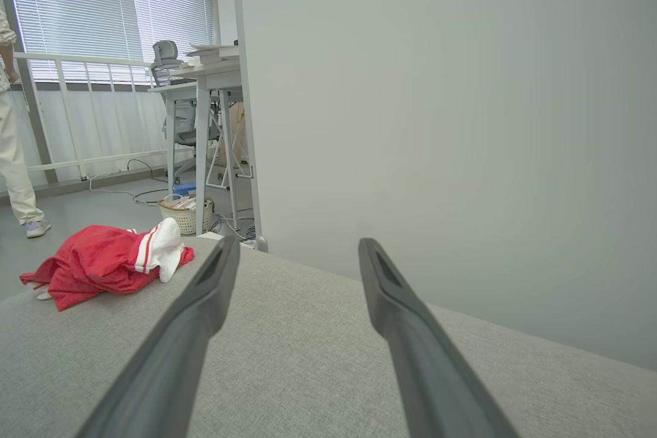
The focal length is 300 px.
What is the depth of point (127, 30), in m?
2.687
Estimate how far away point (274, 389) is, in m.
0.256
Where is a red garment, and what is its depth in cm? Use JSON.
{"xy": [92, 266], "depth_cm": 37.0}
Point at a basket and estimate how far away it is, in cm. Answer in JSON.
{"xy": [184, 215], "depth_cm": 155.5}
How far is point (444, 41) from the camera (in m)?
0.444
